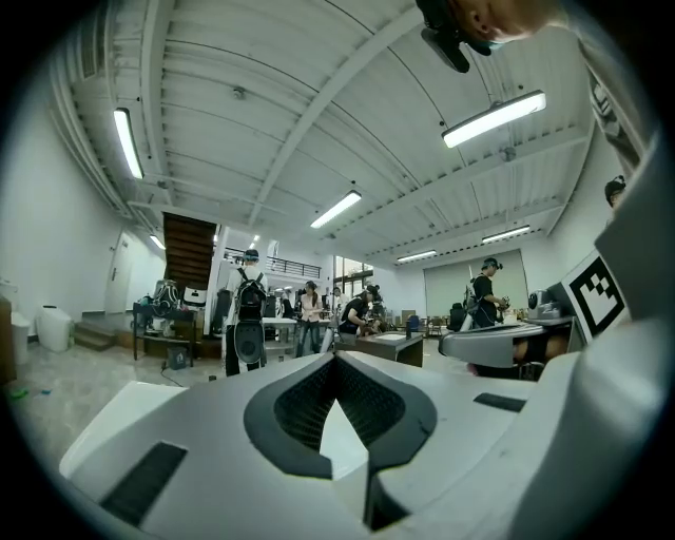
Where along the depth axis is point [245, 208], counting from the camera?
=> around 2.74 m
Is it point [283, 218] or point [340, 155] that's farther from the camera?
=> point [283, 218]
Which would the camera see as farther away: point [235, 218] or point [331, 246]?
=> point [331, 246]
